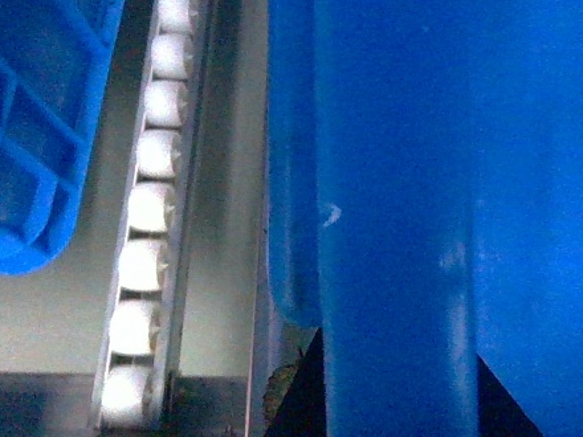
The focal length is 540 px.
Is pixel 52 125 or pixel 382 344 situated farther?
pixel 52 125

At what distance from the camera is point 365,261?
62mm

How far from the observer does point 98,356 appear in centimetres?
28.6

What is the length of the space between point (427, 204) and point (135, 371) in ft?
0.942

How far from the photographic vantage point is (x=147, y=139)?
1.122 feet

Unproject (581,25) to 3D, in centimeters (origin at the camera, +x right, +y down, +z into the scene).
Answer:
(12.4, -8.3, 21.7)

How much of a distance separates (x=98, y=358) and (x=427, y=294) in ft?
0.855

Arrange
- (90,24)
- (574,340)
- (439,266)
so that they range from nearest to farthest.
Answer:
(439,266) < (574,340) < (90,24)

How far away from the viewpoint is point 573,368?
20.7cm

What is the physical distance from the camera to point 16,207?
24.8cm

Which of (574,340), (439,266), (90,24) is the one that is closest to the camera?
(439,266)

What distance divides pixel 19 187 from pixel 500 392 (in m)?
0.232

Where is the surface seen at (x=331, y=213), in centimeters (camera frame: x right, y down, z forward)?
(0.5, -0.1, 6.2)

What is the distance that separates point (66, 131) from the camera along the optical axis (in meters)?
0.278

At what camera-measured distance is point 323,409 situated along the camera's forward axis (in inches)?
3.00

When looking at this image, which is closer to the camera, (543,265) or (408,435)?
(408,435)

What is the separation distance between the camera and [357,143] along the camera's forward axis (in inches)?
2.40

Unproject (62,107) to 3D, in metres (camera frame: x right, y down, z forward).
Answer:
(-0.115, -0.056, 0.278)

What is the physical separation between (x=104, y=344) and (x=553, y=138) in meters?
0.239

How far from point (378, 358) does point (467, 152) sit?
27 millimetres

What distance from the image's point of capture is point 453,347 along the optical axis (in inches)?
2.40

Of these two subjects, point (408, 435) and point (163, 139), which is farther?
point (163, 139)
